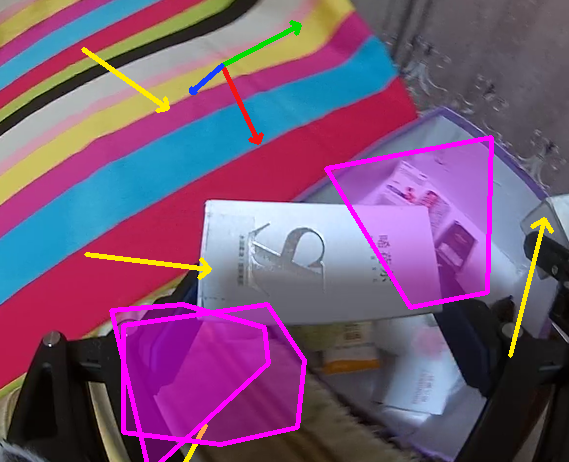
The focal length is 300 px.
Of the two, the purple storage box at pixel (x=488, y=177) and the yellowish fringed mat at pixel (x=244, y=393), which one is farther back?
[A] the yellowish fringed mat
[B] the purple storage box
B

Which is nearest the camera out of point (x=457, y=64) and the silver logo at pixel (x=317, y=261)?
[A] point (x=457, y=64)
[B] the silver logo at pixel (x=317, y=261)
B

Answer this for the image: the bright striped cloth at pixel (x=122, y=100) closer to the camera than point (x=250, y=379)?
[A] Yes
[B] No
B

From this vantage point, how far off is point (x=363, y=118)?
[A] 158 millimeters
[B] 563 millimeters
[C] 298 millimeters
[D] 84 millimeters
C

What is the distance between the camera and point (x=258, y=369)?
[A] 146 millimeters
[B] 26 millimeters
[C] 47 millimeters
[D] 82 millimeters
A

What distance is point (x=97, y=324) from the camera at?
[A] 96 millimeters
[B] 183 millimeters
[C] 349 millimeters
B

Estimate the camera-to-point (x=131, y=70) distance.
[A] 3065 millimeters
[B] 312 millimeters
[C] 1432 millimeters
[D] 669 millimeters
B

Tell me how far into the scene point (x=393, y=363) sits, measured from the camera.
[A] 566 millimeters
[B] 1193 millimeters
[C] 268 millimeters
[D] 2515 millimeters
C

